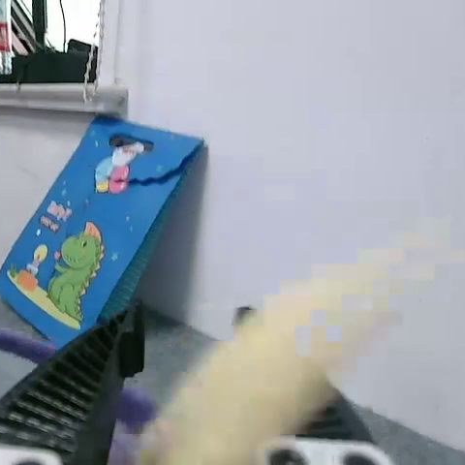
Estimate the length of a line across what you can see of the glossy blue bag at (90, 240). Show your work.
Actual span ≈ 26.5 cm
Edge pixels: (35, 327), (162, 129)
Apparent span = √((162 − 35)² + (327 − 129)²) = 235 px
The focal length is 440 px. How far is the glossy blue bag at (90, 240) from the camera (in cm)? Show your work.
Distance from the camera = focal length × actual span ÷ apparent span = 440 × 26.5 ÷ 235 = 49.6 cm
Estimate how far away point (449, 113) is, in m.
0.335
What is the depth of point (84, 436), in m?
0.081
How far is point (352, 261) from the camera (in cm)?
39.4
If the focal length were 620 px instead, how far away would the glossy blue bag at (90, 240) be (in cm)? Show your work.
Distance from the camera = focal length × actual span ÷ apparent span = 620 × 26.5 ÷ 235 = 69.9 cm
